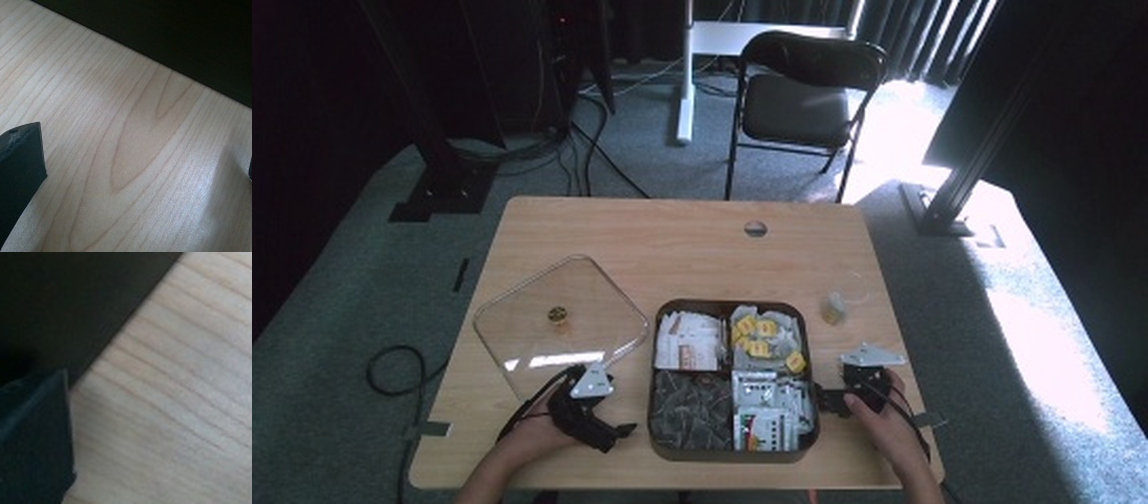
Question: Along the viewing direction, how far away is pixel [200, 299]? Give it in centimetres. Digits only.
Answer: 12.1

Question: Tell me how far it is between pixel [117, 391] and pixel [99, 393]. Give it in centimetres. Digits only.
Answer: 0.4

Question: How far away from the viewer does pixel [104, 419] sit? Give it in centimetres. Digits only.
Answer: 11.0

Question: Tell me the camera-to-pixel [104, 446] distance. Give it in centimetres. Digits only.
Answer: 10.7

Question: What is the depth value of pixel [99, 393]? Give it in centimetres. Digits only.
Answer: 11.3

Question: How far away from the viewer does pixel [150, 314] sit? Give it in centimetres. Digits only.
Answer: 12.1

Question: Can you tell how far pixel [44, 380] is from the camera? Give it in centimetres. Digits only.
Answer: 8.3

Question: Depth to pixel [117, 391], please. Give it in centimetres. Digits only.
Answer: 11.2

